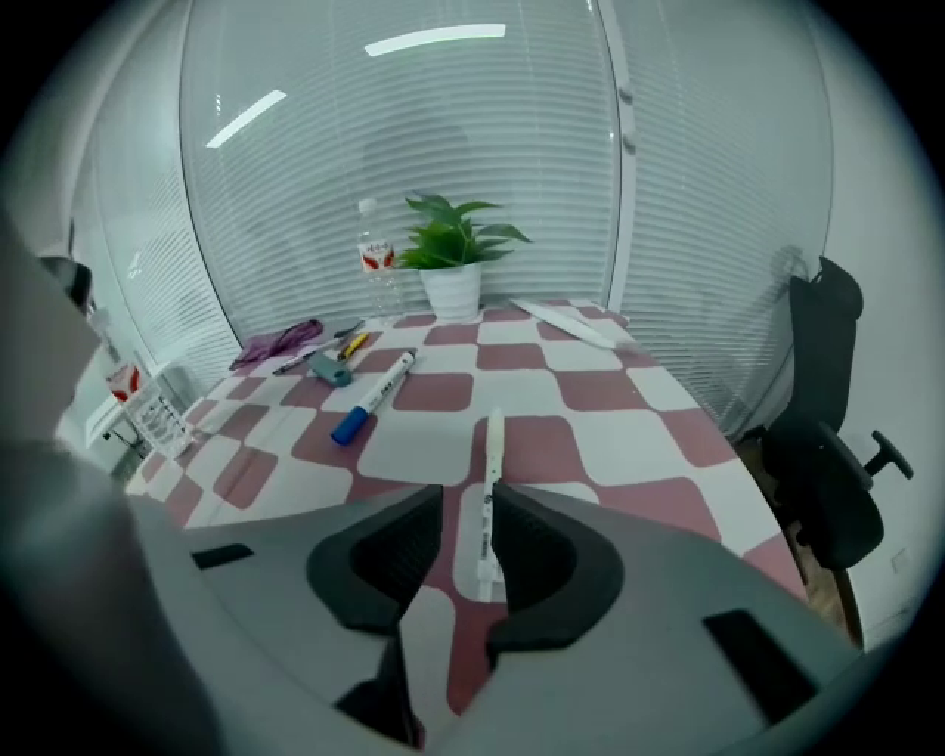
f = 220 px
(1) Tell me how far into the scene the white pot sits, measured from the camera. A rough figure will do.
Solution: approximately 34 centimetres
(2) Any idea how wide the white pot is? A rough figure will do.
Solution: approximately 9 centimetres
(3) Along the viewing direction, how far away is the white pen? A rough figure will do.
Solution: approximately 16 centimetres
